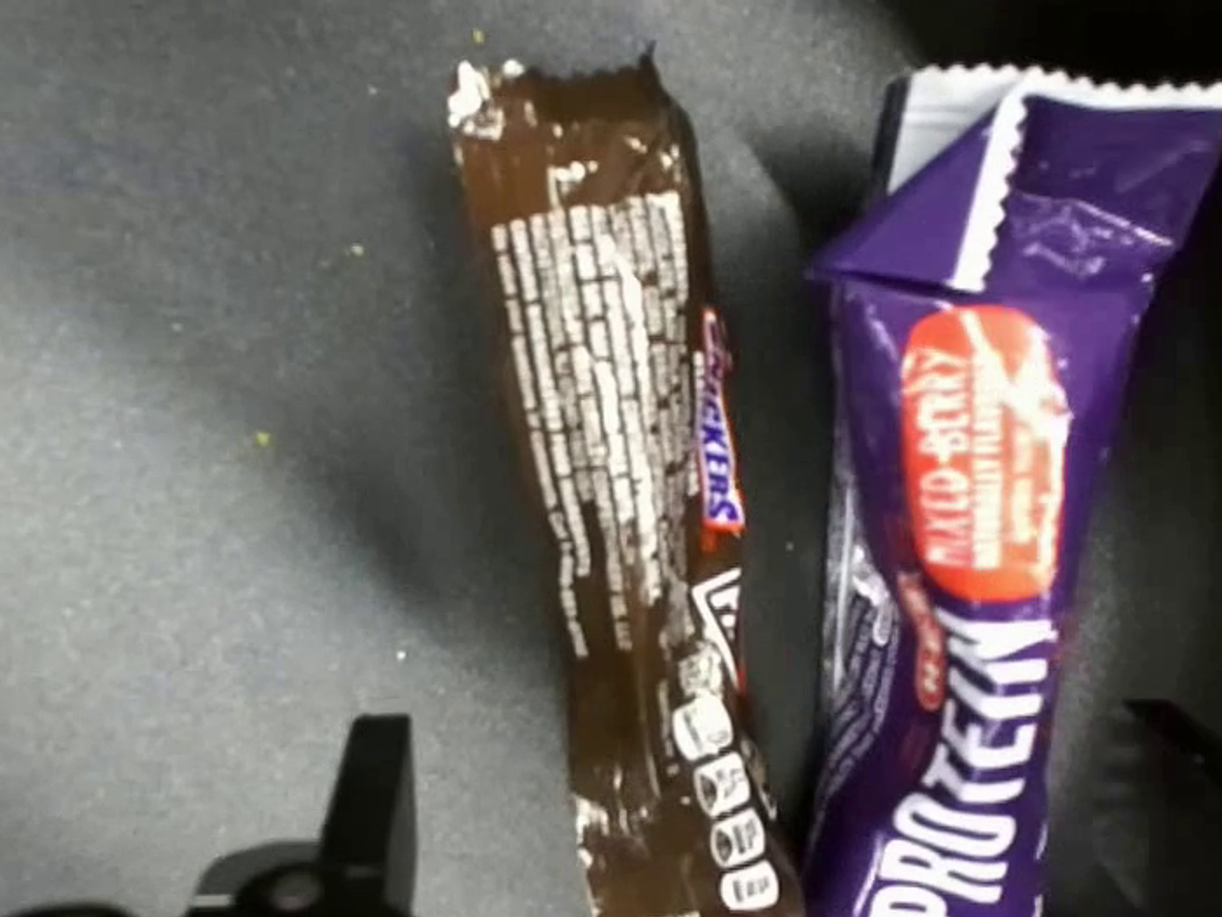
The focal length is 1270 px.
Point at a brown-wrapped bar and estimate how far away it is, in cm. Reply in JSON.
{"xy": [571, 145], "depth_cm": 15.8}
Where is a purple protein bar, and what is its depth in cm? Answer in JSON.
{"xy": [990, 273], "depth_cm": 15.5}
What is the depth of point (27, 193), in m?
0.18
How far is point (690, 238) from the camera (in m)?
0.16
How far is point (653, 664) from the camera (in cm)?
17.2
